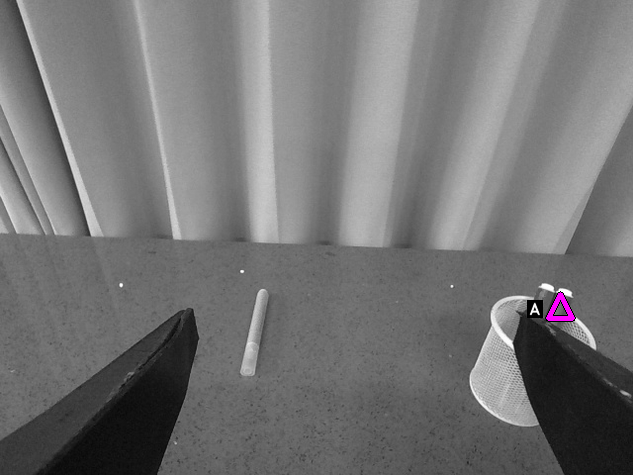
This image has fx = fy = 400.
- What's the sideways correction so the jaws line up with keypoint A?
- 207 mm to the right or so.
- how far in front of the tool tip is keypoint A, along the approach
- Around 193 mm forward.
